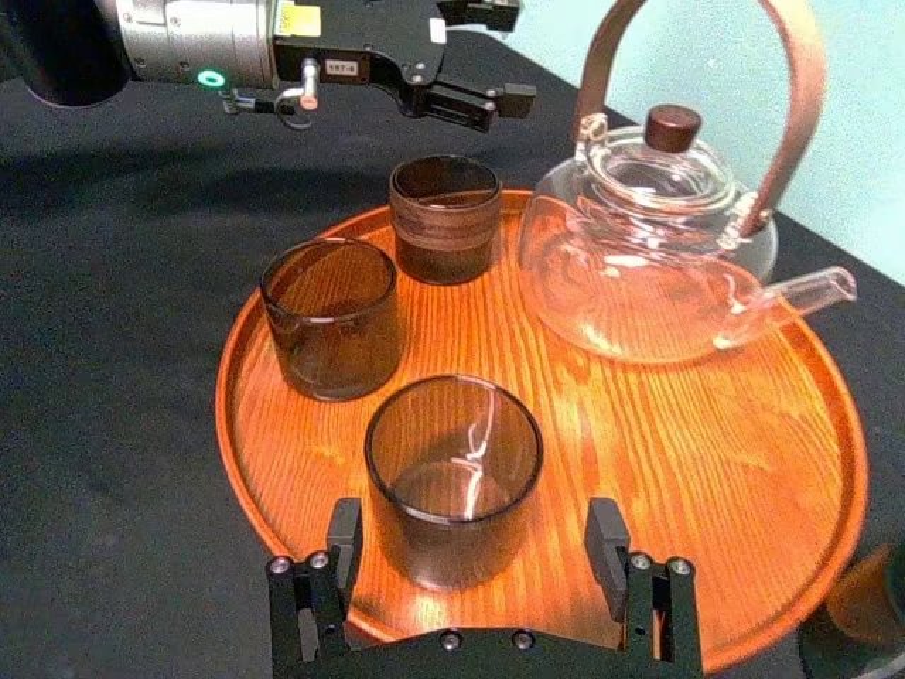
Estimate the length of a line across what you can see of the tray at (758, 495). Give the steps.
True size ≈ 31.6 cm
Opposite edges: (217, 394), (864, 453)
Apparent size = √((864 − 217)² + (453 − 394)²) = 650 px
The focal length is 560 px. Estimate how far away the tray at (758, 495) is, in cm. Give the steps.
Depth = focal length × true size ÷ apparent size = 560 × 31.6 ÷ 650 = 27.2 cm
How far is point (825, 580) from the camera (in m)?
0.217
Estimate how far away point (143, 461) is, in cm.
26.8
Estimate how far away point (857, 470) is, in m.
0.255
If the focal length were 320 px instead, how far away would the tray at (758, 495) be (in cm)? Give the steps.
Depth = focal length × true size ÷ apparent size = 320 × 31.6 ÷ 650 = 15.6 cm
